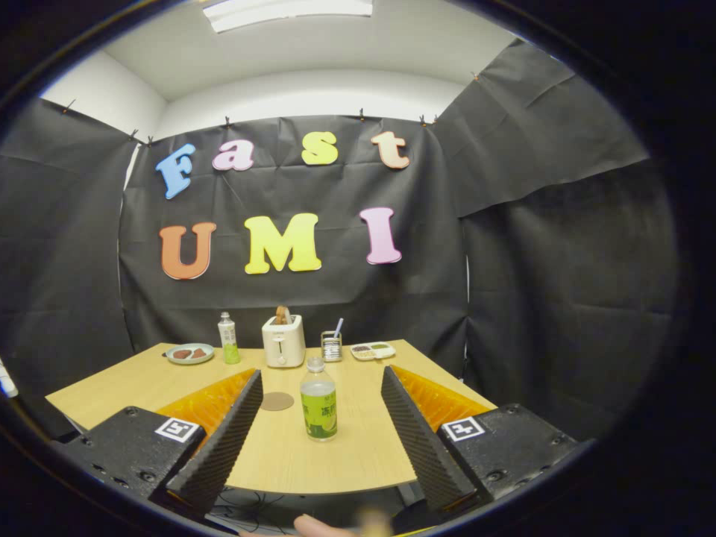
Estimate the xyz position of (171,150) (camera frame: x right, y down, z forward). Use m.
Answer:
(-1.084, -0.848, 0.932)

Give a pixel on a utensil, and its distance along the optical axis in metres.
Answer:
(331,345), 0.805 metres

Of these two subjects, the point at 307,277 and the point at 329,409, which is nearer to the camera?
the point at 329,409

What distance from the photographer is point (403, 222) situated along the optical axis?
43.93 inches

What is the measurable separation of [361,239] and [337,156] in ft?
1.704

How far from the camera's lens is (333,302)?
3.399 ft

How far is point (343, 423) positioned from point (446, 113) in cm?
162.0

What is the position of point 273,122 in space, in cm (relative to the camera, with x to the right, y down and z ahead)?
(-44.2, -96.4, 106.0)

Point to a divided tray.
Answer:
[373,350]

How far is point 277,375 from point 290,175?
1002 millimetres

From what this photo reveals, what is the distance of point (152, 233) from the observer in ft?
2.899

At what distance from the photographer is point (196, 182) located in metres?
0.961

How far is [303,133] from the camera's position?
3.566 ft

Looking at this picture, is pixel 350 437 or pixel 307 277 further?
pixel 307 277

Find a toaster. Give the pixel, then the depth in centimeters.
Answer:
(284, 341), 72.2 centimeters

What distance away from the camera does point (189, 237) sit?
938 millimetres

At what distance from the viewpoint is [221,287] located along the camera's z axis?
0.951 m

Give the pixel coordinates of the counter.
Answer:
[139, 388]

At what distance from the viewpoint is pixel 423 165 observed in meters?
1.166

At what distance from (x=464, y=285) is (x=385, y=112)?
1.254m
